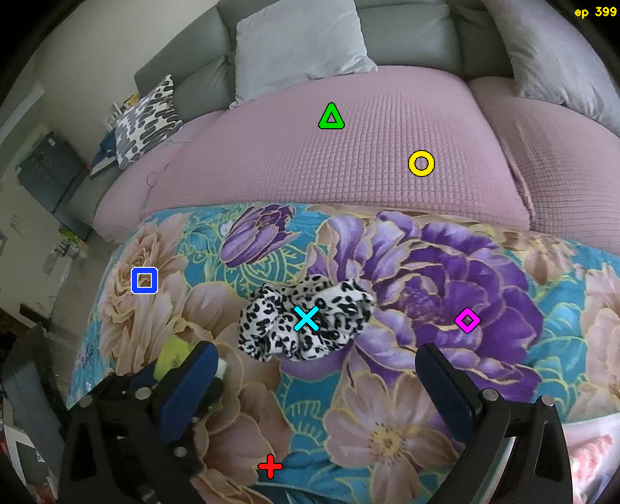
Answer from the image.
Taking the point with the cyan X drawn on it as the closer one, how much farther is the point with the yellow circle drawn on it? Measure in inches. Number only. 3.0
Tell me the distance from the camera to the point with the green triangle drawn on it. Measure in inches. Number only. 11.9
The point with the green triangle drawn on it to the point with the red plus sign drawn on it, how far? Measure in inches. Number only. 16.4
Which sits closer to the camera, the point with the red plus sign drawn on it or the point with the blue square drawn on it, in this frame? point with the red plus sign drawn on it
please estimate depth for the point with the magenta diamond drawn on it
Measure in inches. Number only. 5.1
